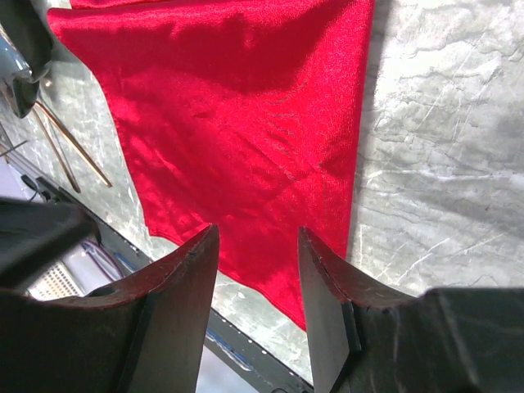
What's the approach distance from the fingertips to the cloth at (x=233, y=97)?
0.090 metres.
